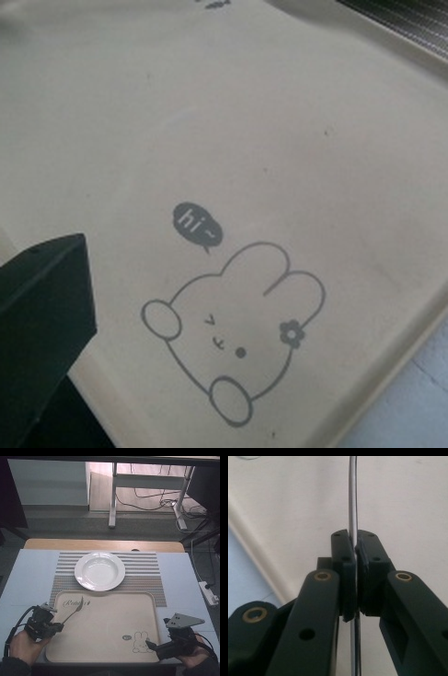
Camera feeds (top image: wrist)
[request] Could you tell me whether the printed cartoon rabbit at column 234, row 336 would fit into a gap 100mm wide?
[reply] yes
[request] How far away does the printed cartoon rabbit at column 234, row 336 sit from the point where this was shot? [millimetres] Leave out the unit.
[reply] 179
